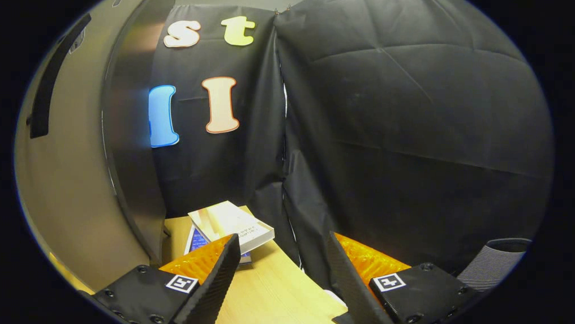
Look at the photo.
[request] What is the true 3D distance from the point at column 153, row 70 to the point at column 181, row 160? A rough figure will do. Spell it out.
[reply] Nineteen inches.
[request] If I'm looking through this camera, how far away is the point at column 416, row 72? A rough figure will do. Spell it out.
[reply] Fourteen inches.
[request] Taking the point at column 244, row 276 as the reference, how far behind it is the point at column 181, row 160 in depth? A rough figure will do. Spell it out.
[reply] Eleven inches.
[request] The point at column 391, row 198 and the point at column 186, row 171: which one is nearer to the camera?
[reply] The point at column 391, row 198.
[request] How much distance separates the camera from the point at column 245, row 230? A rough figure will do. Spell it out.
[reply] Eighteen inches.
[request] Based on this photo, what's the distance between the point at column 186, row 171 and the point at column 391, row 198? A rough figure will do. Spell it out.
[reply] Thirty-one inches.
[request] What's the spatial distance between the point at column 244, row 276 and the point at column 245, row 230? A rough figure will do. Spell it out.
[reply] Six inches.
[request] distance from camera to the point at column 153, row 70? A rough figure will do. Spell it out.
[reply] Twenty inches.
